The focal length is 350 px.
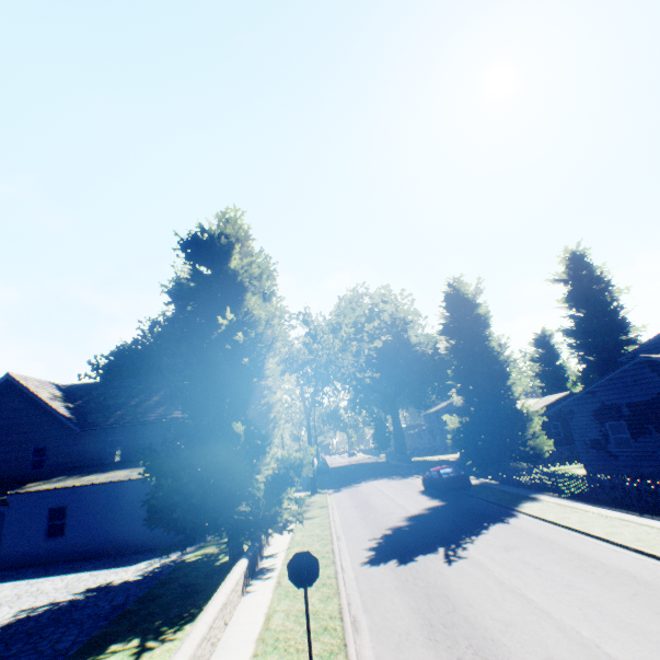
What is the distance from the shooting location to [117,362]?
38868mm

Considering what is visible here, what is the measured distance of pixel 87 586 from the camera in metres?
12.9

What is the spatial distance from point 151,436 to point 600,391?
1125 inches

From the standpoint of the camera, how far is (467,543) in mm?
12835

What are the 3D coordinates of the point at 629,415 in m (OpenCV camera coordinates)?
(16.37, 4.69, 19.09)

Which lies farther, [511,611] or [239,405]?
[239,405]

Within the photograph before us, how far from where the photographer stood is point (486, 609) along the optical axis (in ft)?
26.5

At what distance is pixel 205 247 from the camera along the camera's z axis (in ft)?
54.3

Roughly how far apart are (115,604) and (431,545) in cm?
1080

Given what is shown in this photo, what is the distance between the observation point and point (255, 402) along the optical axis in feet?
49.7

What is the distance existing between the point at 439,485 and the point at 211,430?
16431mm

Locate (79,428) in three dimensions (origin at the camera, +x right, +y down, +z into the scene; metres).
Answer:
(-16.95, 6.69, 23.54)

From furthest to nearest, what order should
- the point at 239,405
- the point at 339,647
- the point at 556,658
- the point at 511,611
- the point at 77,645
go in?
the point at 239,405, the point at 77,645, the point at 511,611, the point at 339,647, the point at 556,658

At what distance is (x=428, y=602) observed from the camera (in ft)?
28.6

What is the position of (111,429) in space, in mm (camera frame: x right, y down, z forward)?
(-15128, 6911, 24053)

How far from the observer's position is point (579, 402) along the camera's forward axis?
2154 centimetres

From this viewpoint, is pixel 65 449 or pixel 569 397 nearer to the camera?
pixel 569 397

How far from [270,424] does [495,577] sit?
9.51 meters

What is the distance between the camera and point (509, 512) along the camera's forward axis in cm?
1663

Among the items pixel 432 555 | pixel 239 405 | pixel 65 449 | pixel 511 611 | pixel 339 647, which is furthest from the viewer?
pixel 65 449

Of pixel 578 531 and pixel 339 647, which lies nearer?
pixel 339 647

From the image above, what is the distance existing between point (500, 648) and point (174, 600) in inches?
367

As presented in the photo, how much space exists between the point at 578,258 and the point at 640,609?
4768cm
